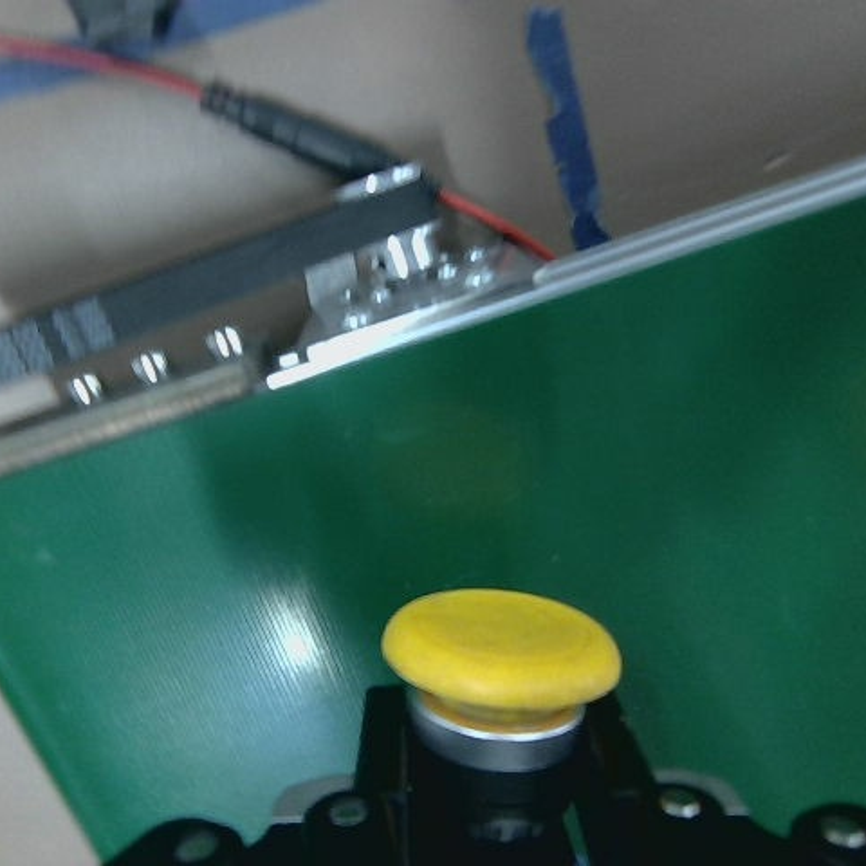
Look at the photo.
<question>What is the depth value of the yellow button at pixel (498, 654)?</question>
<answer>Estimated at 0.136 m.</answer>
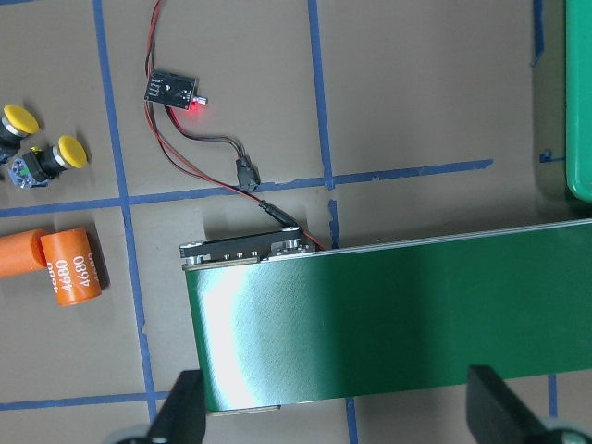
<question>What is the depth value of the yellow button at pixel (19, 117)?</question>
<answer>Estimated at 0.475 m.</answer>
